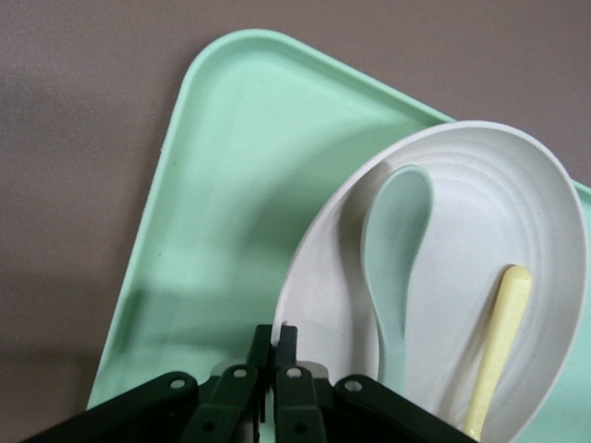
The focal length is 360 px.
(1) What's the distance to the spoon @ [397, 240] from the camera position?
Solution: Around 16.6 cm.
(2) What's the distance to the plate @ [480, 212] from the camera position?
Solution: Around 19.2 cm.
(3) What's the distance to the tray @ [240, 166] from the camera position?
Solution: Around 16.0 cm.
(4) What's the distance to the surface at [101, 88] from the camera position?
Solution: Around 14.2 cm.
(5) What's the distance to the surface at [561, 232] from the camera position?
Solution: Around 19.2 cm.
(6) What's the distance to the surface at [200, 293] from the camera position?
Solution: Around 16.4 cm.
